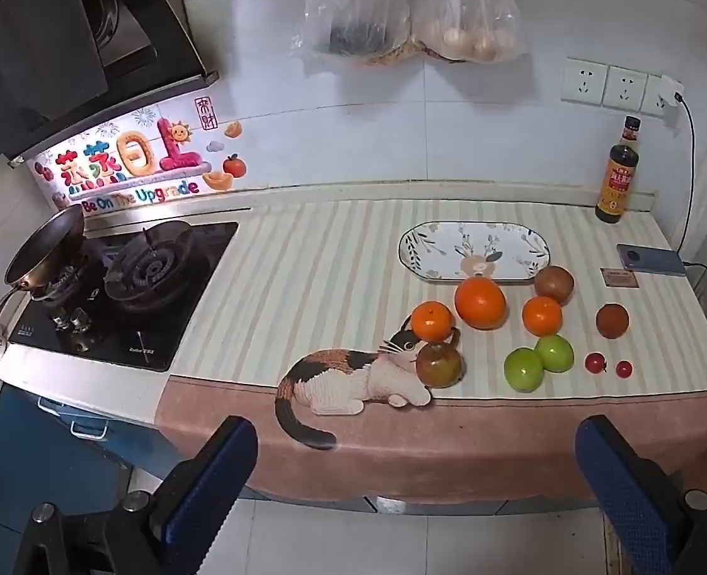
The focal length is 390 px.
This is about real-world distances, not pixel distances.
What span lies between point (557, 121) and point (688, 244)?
0.408m

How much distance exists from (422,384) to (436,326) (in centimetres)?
8.9

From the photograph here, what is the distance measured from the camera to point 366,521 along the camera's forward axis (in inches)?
42.80

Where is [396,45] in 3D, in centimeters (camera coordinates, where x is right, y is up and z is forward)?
(5.5, 40.7, 55.9)

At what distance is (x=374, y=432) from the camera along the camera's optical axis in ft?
1.663

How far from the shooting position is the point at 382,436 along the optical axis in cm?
50.0

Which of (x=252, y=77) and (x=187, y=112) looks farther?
(x=187, y=112)

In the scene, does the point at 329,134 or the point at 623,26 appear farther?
the point at 329,134

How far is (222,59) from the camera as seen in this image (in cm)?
66.2

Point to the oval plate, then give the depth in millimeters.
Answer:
[474, 250], 703 millimeters

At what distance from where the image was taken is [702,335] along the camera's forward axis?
48.5 cm

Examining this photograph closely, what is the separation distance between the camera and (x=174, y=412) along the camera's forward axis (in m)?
0.576

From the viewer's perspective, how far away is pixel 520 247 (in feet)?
2.263

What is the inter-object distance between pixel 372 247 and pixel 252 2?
55.1 centimetres

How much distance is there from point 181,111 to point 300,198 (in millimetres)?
365

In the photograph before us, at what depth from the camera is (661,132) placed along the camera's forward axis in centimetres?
58.6

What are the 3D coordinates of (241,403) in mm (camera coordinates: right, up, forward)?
(-180, -177, 571)

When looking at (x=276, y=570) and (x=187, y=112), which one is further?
(x=276, y=570)
